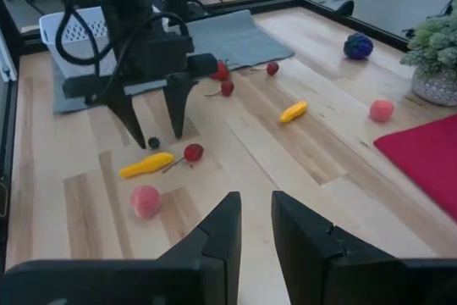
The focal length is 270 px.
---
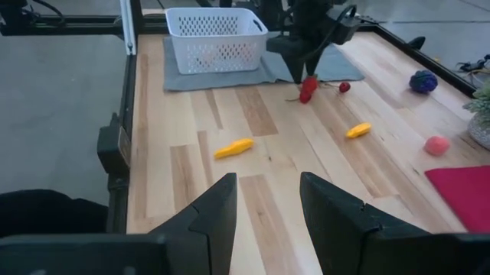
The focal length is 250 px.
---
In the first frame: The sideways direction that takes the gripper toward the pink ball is left.
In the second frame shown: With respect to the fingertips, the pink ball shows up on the right side of the frame.
